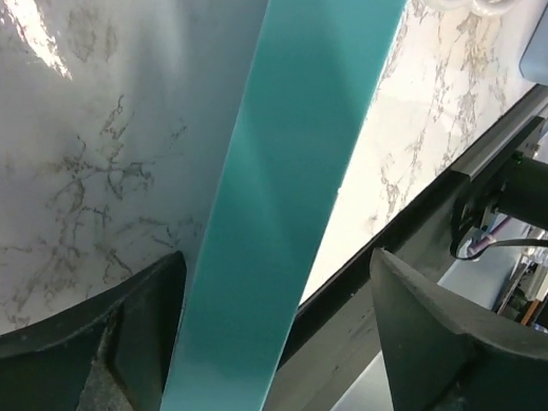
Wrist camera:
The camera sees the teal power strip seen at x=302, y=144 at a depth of 10.6 cm.
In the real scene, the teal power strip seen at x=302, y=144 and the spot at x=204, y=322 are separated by 5.9 cm, point to point.
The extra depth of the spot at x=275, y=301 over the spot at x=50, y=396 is 5.7 cm.
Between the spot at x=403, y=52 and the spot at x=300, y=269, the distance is 14.5 cm.
